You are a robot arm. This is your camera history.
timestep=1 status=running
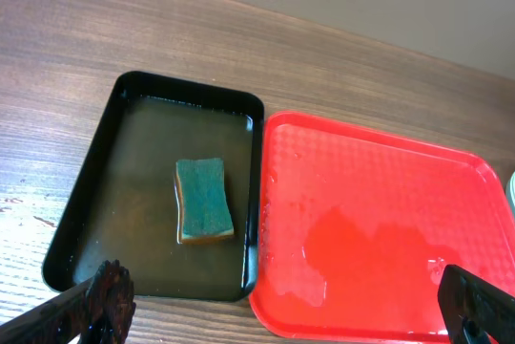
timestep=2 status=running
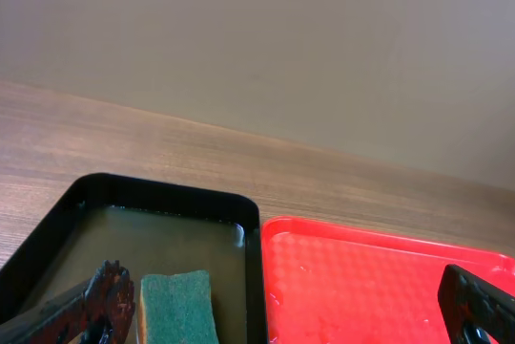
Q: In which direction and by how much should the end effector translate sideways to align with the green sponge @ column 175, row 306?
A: 8.1 cm to the left.
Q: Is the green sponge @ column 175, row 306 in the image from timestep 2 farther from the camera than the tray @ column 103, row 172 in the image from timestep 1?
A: No.
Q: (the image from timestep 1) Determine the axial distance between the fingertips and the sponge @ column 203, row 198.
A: ~22.0 cm.
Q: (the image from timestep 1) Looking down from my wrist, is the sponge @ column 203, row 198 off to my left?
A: Yes.
